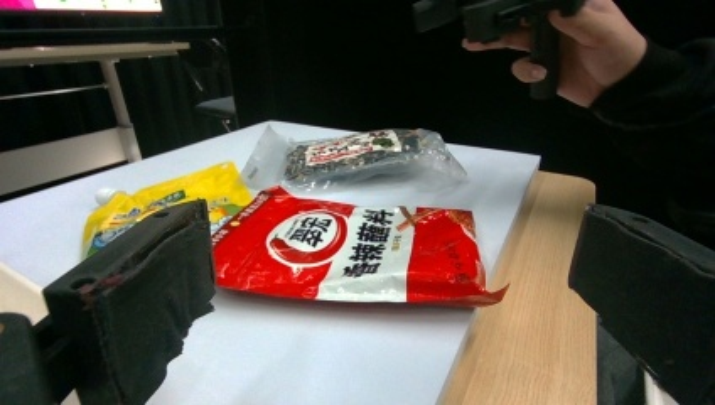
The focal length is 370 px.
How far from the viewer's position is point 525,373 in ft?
0.726

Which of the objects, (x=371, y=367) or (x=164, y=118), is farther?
(x=164, y=118)

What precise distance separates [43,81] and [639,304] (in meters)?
2.092

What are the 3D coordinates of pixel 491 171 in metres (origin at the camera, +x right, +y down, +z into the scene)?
(0.171, -0.041, 0.468)

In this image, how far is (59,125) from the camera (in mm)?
1616

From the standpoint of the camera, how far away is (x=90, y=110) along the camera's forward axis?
1.672 meters

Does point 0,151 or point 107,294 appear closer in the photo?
point 107,294

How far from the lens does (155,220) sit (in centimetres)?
7.4

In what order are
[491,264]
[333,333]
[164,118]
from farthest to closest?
[164,118], [491,264], [333,333]

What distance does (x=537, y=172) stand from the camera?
50.4 cm

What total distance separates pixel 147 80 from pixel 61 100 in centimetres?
55.1

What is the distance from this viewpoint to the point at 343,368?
0.665 feet

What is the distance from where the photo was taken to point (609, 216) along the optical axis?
0.078 m

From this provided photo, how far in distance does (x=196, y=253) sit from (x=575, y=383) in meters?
0.232

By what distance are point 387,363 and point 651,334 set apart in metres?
0.158

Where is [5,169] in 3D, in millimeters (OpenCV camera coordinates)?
(-1358, -129, 1405)

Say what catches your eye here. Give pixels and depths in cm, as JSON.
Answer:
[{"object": "packet", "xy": [363, 156], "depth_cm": 43.2}]

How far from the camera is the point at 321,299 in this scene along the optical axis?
9.44 inches
